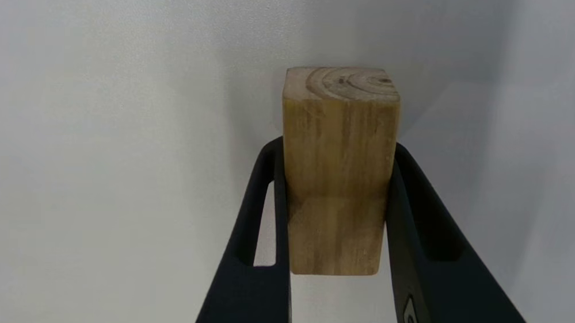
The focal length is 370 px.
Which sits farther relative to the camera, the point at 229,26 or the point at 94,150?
the point at 94,150

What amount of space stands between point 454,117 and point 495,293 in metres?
0.066

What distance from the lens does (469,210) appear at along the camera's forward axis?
0.132 m

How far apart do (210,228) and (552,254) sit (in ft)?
0.442

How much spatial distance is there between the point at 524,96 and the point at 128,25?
0.410 feet

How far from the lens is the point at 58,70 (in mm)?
127

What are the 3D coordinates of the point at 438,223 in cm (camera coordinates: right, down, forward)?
(3.6, 1.5, 8.5)

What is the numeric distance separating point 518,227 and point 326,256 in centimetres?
7.7

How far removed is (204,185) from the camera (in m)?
0.142

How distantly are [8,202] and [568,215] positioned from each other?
21.8 centimetres

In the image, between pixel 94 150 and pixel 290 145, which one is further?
pixel 94 150

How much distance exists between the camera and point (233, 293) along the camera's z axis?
2.76 inches

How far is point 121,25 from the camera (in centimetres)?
11.8

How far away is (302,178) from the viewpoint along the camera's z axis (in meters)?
0.101

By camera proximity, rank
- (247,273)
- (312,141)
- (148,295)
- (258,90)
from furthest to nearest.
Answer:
(148,295) > (258,90) > (312,141) > (247,273)

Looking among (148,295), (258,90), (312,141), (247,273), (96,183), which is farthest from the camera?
(148,295)

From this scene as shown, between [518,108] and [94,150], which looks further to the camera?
[94,150]

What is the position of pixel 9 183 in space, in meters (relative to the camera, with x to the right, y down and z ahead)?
(-0.110, 0.009, 0.153)

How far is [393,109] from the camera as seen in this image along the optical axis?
89 millimetres

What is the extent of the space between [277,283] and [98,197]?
108 mm

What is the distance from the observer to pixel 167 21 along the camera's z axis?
4.54 inches

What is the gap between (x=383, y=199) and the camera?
0.103 m

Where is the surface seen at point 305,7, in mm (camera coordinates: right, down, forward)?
(6, -45, 108)
